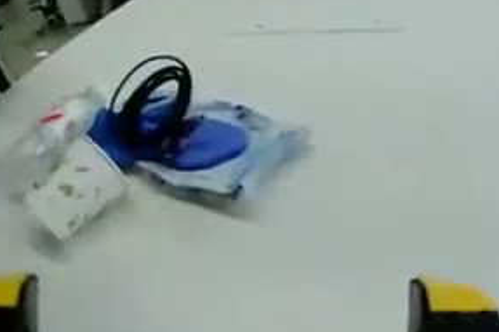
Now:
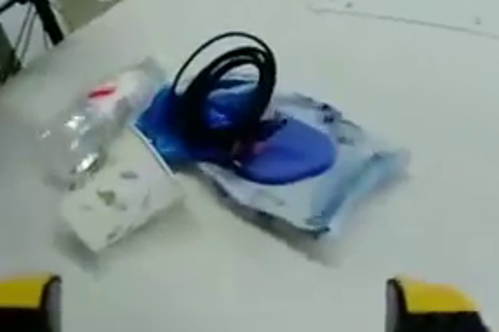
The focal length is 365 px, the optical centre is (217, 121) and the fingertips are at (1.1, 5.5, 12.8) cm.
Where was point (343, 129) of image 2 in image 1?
[254, 121]
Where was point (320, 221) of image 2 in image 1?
[236, 183]
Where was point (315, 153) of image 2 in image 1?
[231, 141]
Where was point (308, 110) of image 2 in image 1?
[226, 112]
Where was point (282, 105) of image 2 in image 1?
[203, 111]
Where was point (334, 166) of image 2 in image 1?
[248, 148]
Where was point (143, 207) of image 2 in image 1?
[96, 196]
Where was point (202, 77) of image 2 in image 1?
[134, 96]
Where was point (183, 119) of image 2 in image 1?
[122, 133]
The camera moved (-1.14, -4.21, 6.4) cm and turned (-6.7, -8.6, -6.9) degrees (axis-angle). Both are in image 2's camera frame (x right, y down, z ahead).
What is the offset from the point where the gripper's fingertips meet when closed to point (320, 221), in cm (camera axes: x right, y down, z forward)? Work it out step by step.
In image 1: (236, 183)
Lens distortion: small
With the camera's turn undone = (236, 183) rotated by (6.7, 8.6, 6.9) degrees = (286, 146)
Shift in y = 146 - 221 = -75 px
Pixels from centre = 146 - 121 = 25 px
Depth = (focal length * move down - pixels from centre * move ahead) / shift = (365 * (-4.21) - 25 * 6.4) / (-75) = (-1536.65 - 160) / (-75) = -1696.65 / (-75) = 22.6 cm
Right of the camera ≈ 6.8 cm
Down from the camera ≈ 6.6 cm
Offset = (right, down, depth) - fingertips = (6.8, 6.6, 22.6) - (1.1, 5.5, 12.8) = (5.7, 1.1, 9.8) cm
Would the fingertips close on that exact spot? no
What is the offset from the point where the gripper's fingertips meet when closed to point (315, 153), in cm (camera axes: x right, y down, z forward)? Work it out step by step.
In image 1: (231, 141)
Lens distortion: small
With the camera's turn undone = (231, 141) rotated by (6.7, 8.6, 6.9) degrees = (287, 103)
Shift in y = 103 - 153 = -50 px
Pixels from centre = 103 - 121 = -18 px
Depth = (focal length * move down - pixels from centre * move ahead) / shift = (365 * (-4.21) - (-18) * 6.4) / (-50) = (-1536.65 - (-115.2)) / (-50) = -1421.45 / (-50) = 28.4 cm
Right of the camera ≈ 7.8 cm
Down from the camera ≈ 2.6 cm
Offset = (right, down, depth) - fingertips = (7.8, 2.6, 28.4) - (1.1, 5.5, 12.8) = (6.7, -2.9, 15.6) cm
Would the fingertips close on that exact spot? no
